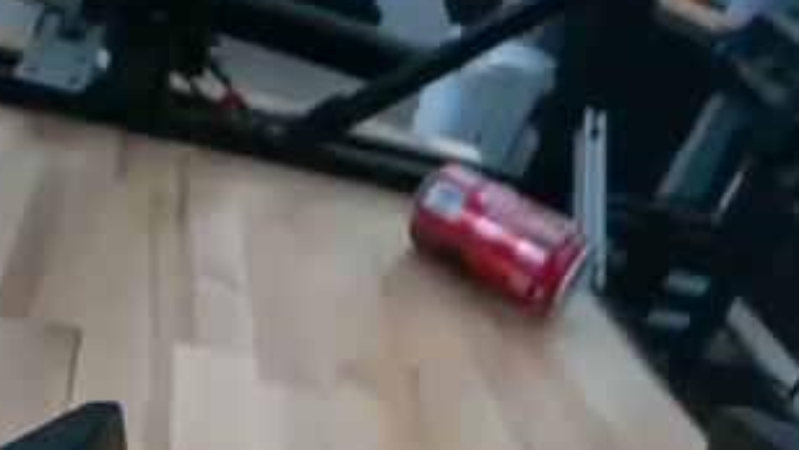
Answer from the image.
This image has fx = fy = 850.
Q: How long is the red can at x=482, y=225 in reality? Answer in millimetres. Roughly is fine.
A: 130 mm
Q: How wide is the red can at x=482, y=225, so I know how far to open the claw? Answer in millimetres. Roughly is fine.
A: 65 mm
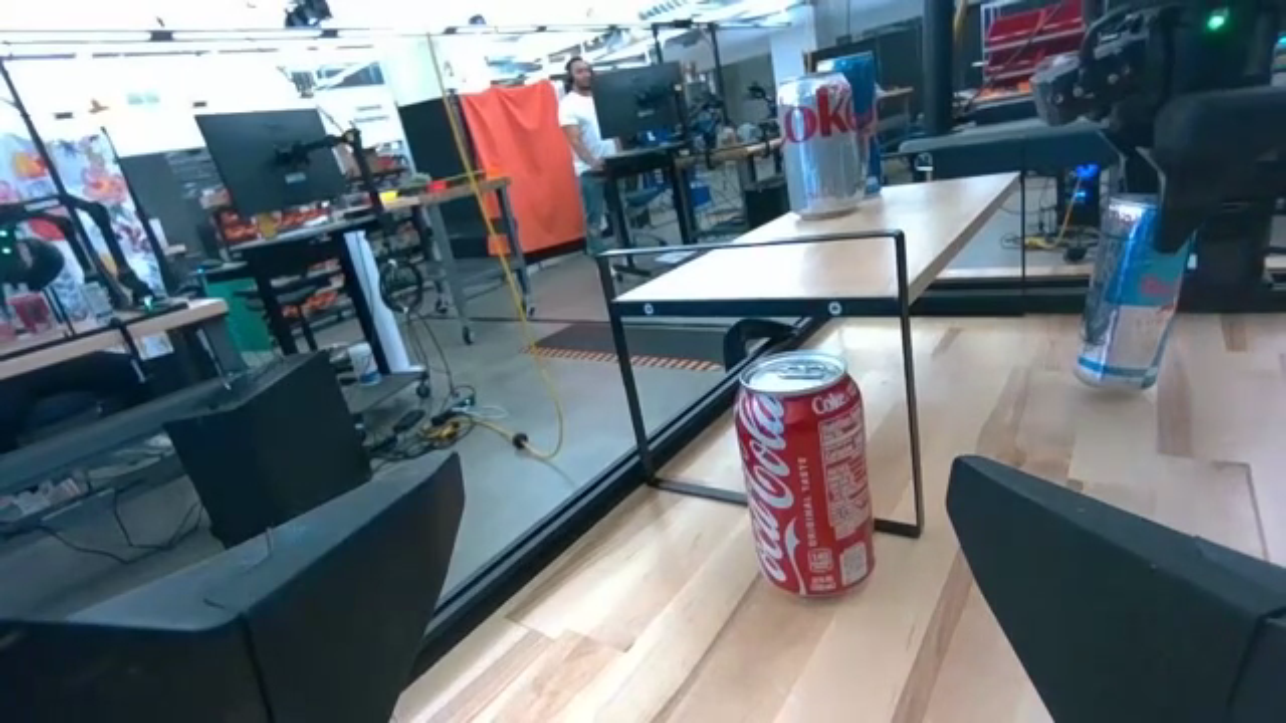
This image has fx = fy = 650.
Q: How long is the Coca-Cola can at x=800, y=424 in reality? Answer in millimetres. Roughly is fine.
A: 129 mm
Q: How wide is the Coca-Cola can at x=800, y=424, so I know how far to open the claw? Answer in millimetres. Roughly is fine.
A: 60 mm
